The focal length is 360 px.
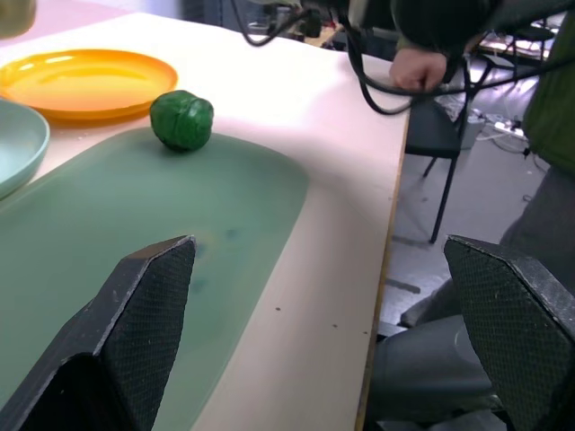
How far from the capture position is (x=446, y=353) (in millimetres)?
382

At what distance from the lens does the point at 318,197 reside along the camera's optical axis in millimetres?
321

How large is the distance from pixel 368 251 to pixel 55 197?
247 millimetres

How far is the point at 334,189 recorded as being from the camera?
1.090 ft

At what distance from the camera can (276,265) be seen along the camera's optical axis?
251 millimetres

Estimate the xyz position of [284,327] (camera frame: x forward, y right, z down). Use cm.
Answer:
(21.5, -0.2, 6.8)

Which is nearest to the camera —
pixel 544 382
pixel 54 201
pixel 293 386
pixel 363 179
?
pixel 544 382

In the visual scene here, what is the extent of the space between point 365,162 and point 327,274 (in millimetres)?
169

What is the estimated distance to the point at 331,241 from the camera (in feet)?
0.92

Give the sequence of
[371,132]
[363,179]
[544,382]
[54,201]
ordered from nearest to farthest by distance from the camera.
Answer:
[544,382]
[54,201]
[363,179]
[371,132]

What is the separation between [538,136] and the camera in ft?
1.74

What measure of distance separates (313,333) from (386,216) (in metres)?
0.14

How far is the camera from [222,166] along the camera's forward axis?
33.6 cm

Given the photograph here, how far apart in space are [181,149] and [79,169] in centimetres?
9.0

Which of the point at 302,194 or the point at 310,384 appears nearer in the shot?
the point at 310,384

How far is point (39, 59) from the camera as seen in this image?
44.0cm

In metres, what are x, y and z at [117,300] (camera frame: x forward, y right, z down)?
(0.064, -0.031, 0.015)

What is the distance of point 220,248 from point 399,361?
0.29 metres

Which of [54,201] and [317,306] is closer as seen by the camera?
[317,306]

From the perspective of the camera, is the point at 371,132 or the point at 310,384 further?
the point at 371,132

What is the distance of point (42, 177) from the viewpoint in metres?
0.29

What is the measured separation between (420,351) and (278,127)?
30.8cm

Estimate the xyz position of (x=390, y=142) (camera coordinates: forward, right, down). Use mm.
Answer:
(423, 123, -88)
